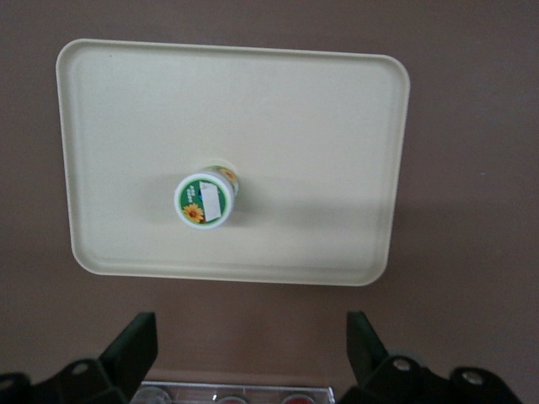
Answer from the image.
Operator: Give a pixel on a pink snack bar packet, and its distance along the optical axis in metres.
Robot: I can't answer that: there isn't a pink snack bar packet in the photo.
